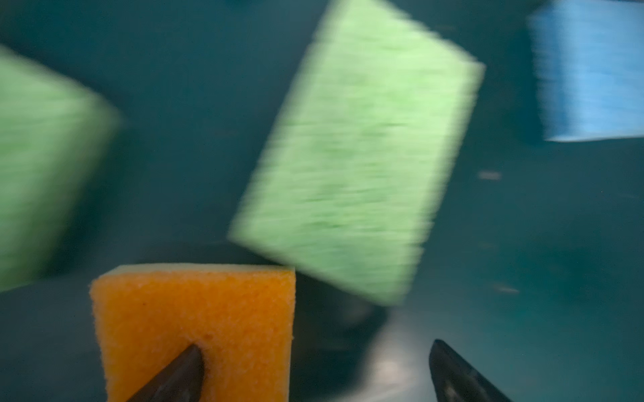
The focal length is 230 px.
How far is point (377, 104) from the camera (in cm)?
9.3
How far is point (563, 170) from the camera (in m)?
0.135
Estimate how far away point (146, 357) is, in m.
0.080
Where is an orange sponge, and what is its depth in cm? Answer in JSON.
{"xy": [164, 307], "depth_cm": 7.9}
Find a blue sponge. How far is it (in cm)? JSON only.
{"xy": [587, 34], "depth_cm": 12.3}
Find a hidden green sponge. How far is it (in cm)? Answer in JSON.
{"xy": [356, 82], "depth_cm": 9.3}
